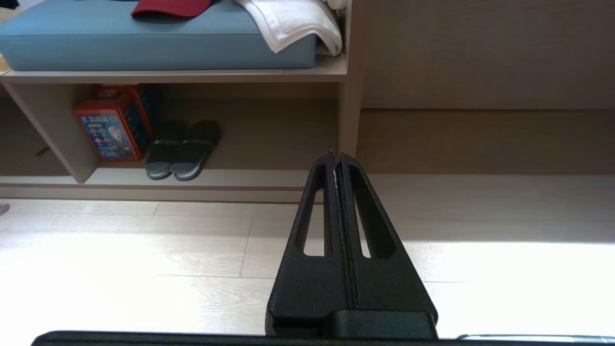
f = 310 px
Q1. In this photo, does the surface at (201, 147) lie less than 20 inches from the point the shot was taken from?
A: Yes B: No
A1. B

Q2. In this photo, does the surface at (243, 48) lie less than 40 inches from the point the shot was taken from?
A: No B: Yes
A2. B

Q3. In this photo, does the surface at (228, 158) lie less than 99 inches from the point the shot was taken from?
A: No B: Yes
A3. B

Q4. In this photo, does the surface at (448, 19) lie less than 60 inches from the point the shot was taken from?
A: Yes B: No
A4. A

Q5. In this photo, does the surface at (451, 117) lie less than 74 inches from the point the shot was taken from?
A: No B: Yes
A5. B

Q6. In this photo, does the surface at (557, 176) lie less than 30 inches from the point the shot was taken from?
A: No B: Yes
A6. A

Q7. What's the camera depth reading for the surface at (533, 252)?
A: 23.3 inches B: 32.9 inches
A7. B

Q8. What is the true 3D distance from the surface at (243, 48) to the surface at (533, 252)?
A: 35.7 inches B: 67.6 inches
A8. A

